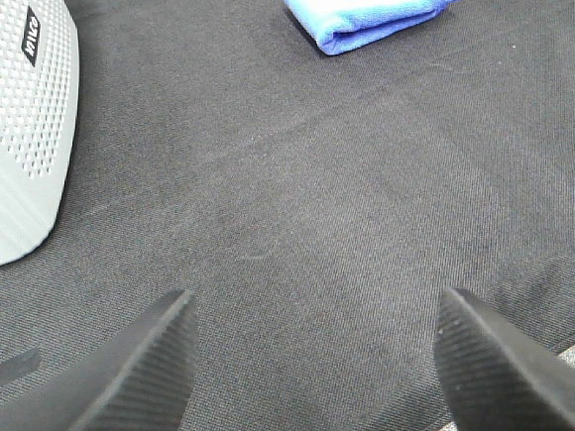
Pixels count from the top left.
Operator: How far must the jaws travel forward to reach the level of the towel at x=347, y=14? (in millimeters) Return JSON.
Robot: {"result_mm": 415}
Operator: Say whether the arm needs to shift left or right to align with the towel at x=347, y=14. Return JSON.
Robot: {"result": "right"}
